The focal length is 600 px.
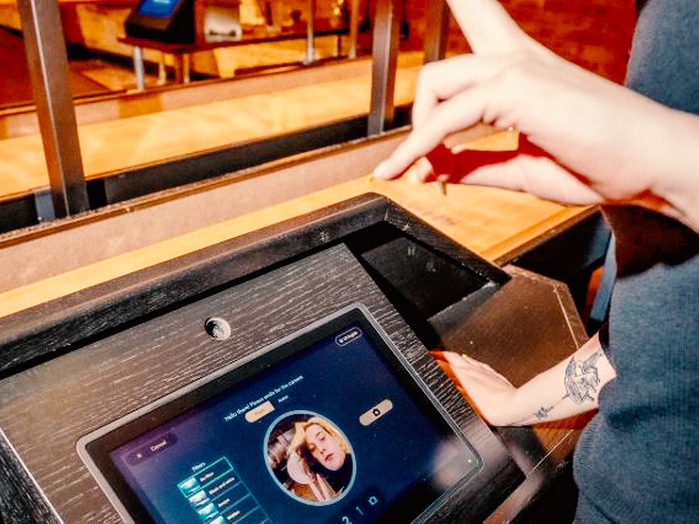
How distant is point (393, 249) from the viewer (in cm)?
130

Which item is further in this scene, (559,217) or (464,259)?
(559,217)

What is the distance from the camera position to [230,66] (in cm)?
786

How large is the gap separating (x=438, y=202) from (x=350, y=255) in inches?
31.5

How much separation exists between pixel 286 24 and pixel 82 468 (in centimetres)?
778

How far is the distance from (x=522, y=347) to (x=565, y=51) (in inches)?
177

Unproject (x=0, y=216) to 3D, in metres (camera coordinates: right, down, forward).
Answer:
(-0.82, -0.11, 1.43)

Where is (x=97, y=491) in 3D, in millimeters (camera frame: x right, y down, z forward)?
(-255, 233, 614)

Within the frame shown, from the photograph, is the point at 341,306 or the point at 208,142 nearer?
the point at 341,306

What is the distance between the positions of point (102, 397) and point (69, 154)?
84 centimetres

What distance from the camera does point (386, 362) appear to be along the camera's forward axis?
2.80 ft

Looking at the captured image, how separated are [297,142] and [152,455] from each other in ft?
5.17

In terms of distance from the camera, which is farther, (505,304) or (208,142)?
(208,142)

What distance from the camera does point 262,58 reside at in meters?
7.76

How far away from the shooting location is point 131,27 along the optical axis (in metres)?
5.40

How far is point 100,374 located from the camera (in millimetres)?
690

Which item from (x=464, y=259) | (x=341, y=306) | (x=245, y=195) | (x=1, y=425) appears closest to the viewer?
(x=1, y=425)

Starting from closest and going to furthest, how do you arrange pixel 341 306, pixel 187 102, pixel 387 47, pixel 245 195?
1. pixel 341 306
2. pixel 245 195
3. pixel 387 47
4. pixel 187 102

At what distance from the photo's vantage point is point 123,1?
6.60 metres

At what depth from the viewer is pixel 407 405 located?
0.84m

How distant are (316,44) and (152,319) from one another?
6656 mm

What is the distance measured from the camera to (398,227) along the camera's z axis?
1050mm

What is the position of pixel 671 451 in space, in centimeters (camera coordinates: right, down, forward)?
(35, 20, 65)
